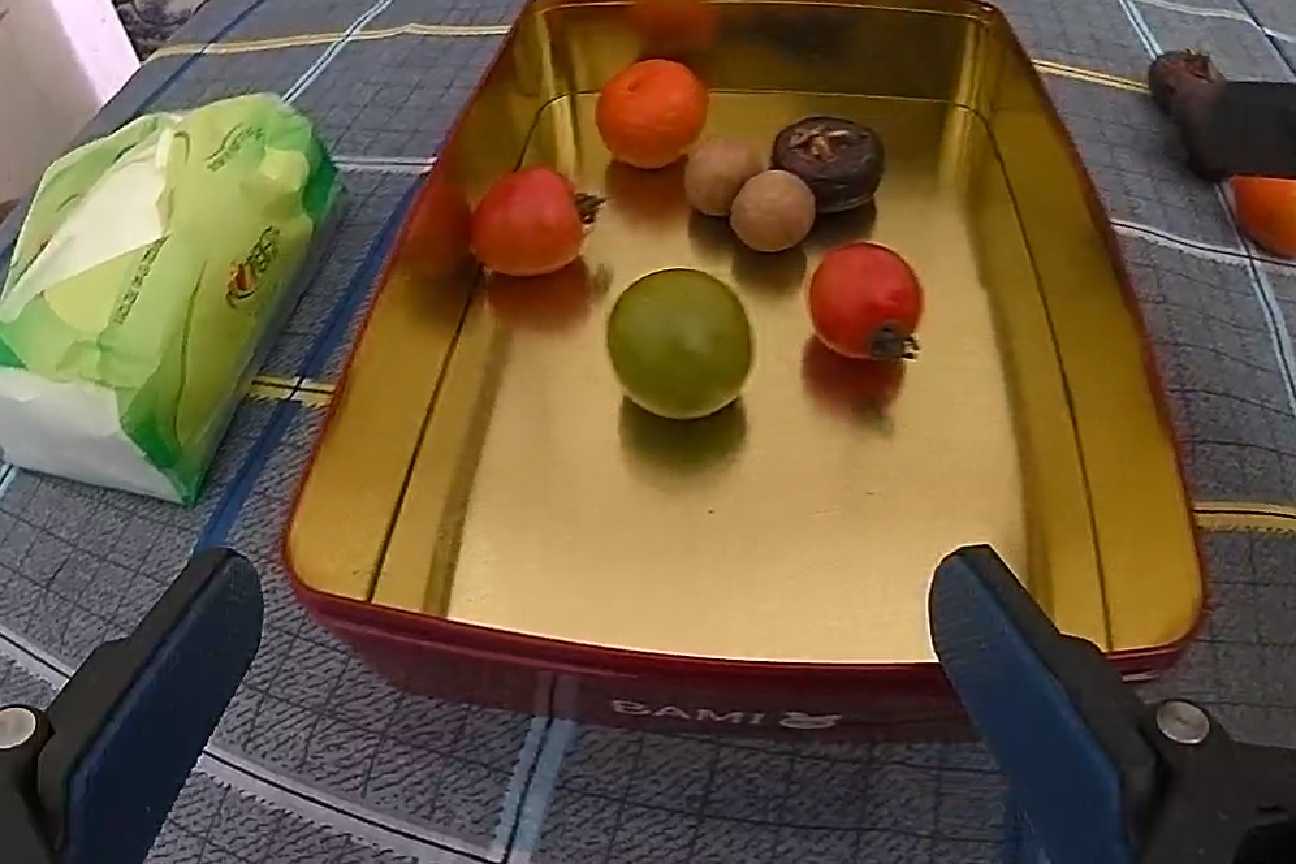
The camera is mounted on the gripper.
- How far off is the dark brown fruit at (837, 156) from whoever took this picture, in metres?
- Roughly 0.240 metres
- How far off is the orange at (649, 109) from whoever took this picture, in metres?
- Roughly 0.258 metres
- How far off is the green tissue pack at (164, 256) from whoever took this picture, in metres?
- Roughly 0.194 metres
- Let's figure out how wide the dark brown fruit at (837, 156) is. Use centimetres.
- Roughly 3.4 centimetres
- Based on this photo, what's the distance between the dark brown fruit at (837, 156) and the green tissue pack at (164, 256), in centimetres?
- Roughly 20.0 centimetres
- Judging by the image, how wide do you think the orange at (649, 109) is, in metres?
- Roughly 0.037 metres
